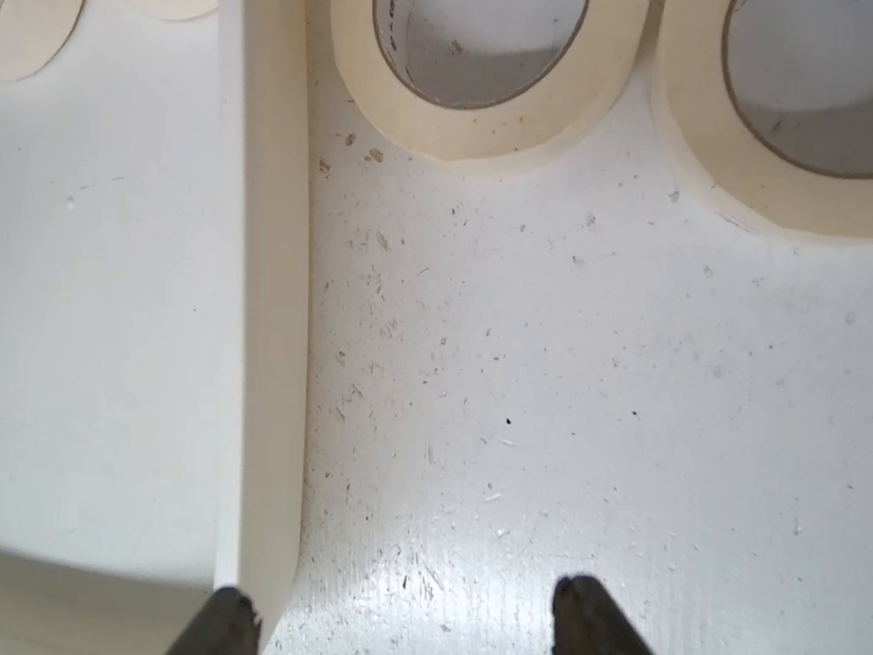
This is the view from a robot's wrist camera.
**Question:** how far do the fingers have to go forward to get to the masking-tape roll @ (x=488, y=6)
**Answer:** 209 millimeters

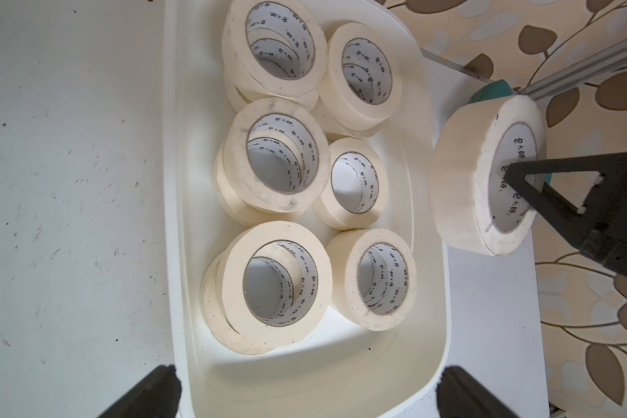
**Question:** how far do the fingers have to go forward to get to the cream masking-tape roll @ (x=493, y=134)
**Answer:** 146 millimeters

